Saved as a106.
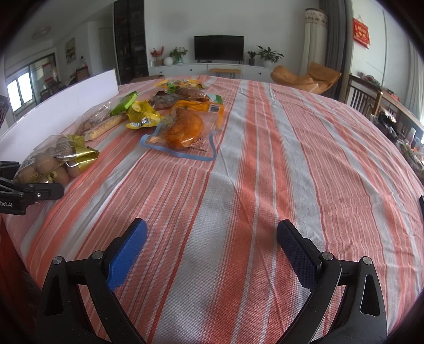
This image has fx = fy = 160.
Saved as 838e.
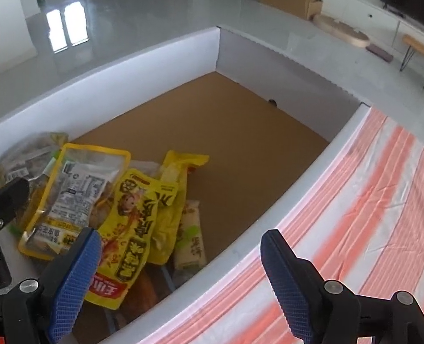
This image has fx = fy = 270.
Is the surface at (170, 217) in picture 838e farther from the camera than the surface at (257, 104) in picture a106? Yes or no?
No.
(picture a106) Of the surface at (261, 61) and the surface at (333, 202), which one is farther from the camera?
The surface at (261, 61).
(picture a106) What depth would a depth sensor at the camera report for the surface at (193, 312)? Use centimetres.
~8.2 cm.
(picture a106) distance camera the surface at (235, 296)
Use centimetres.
~9.1 cm.
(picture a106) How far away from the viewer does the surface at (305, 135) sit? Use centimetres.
~24.9 cm.
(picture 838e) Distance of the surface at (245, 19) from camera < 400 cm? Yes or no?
Yes.
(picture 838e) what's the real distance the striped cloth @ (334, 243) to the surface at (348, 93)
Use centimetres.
~18.0 cm.
